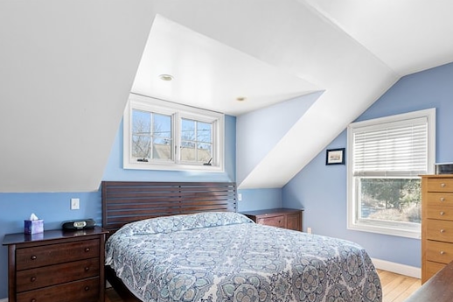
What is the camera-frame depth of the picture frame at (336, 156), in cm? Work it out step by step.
Edge pixels: (325, 156), (345, 156)
Actual size parallel to the image plane ≈ 29.9 cm
Size in pixels = 345 − 325 = 20 px
Focal length ≈ 260 px
Depth = focal length × actual size / size in pixels = 260 × 29.9 / 20 = 388.7 cm
